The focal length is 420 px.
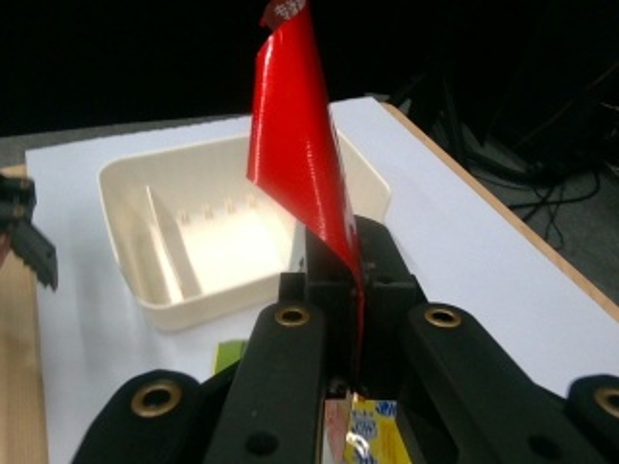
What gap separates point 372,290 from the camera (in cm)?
7.9

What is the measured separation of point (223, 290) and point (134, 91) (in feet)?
4.174

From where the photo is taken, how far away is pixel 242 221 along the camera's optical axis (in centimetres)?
45.4

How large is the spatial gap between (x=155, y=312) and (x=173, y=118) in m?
1.337

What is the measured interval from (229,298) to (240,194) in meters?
0.145

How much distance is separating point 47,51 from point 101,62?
0.143 meters

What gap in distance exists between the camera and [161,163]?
0.386m

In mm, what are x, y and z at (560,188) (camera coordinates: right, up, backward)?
(958, 167, -1620)

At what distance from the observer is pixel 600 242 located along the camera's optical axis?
4.683 feet

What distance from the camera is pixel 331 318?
80 millimetres

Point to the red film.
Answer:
(304, 153)

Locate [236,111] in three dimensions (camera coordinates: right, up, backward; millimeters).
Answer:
(-275, 458, -1586)

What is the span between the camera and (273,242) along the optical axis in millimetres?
439

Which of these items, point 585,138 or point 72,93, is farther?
point 585,138

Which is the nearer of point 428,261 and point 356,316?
point 356,316

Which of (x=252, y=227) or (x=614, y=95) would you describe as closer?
(x=252, y=227)

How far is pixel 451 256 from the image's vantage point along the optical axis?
457 millimetres

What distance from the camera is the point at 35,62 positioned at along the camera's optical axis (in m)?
1.192
